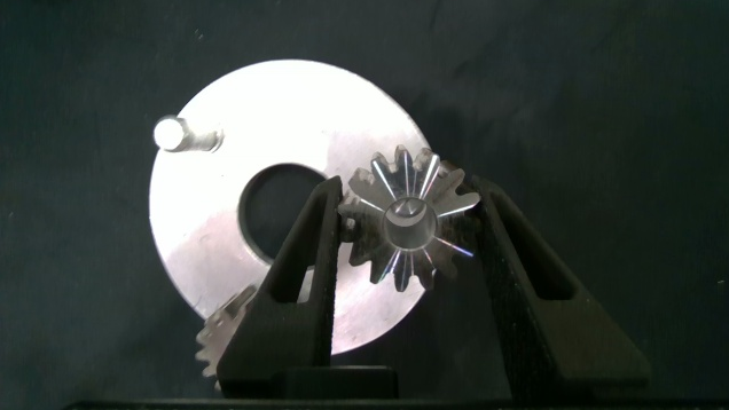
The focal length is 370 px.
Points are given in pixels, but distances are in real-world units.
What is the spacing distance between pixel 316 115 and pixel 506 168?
3.34 inches

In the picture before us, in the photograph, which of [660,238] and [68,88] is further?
[68,88]

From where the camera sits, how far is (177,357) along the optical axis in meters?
0.197

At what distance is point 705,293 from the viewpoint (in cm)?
15.9

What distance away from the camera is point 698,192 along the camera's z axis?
6.01 inches

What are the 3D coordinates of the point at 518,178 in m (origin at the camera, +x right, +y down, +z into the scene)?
(0.067, -0.012, 0.160)

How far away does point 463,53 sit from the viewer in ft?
0.508

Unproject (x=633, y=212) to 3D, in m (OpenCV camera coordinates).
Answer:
(0.116, 0.003, 0.157)

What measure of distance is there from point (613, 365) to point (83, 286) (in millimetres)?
233

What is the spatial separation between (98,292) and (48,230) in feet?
0.131

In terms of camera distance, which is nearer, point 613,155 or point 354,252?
point 354,252

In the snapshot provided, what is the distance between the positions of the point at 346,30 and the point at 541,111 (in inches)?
3.53

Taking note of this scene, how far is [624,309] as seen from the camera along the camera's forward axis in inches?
6.46

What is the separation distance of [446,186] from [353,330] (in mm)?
99

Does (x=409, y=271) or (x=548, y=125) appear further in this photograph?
(x=548, y=125)

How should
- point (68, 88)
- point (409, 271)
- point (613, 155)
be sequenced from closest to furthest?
point (409, 271), point (613, 155), point (68, 88)

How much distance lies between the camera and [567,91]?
15.2 cm

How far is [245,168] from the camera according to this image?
16.6cm

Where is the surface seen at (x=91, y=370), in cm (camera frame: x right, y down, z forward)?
(-15.0, 9.1, 20.5)

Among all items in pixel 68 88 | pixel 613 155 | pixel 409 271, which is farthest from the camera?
pixel 68 88

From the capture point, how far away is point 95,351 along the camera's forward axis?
20.2cm

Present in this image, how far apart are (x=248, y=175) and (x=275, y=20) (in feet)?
0.227

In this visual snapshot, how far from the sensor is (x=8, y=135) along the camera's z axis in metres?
0.187
